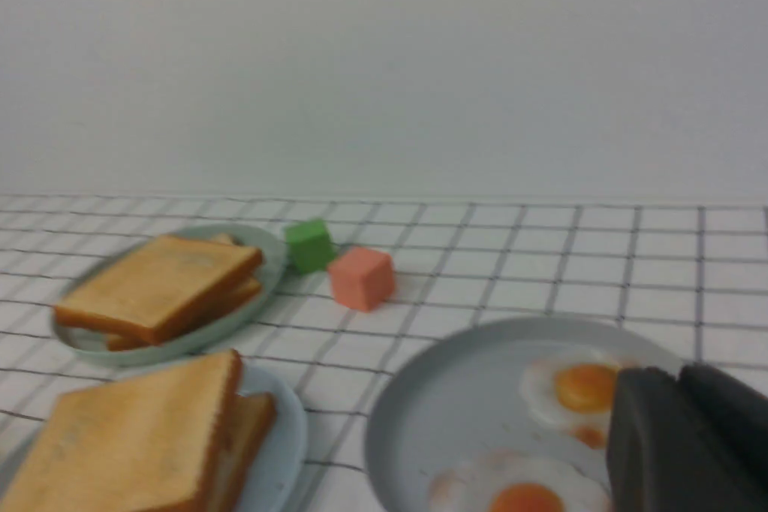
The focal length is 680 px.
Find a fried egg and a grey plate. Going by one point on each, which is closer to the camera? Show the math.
Fried egg: at (507, 483), depth: about 34.8 cm
Grey plate: at (450, 413), depth: about 40.4 cm
Compare the depths: 34.8 < 40.4
Answer: fried egg
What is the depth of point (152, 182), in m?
0.78
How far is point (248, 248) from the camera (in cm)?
55.6
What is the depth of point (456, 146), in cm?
62.1
